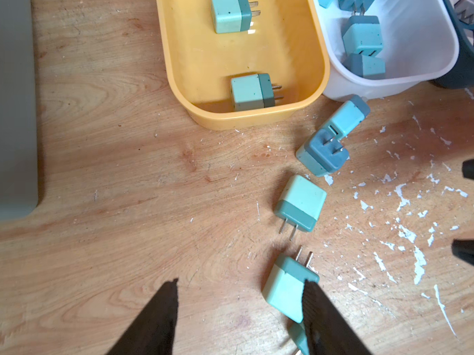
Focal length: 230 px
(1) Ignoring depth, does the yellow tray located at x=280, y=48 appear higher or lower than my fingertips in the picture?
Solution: higher
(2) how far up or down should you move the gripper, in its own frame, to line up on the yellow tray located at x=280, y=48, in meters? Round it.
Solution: up by 0.08m
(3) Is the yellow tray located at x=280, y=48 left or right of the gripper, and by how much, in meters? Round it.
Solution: right by 0.06m
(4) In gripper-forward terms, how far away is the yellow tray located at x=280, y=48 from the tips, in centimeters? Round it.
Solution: ~28cm
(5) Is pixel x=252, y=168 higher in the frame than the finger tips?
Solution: yes
